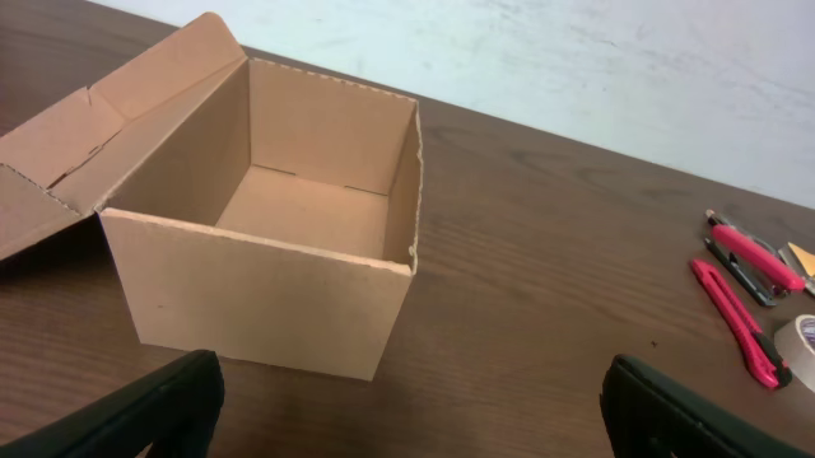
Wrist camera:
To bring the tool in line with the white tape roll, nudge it right.
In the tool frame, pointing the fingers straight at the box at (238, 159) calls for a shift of 5.5 inches to the left and 1.0 inches down.
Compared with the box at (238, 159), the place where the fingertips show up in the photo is lower.
